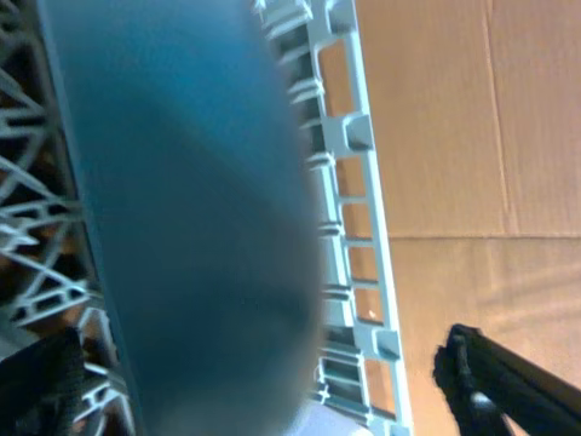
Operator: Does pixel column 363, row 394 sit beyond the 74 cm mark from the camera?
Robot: No.
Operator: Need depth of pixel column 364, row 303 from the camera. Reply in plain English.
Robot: Roughly 37.8 cm from the viewpoint.
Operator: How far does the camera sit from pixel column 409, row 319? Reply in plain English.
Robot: I'd estimate 49.7 cm.
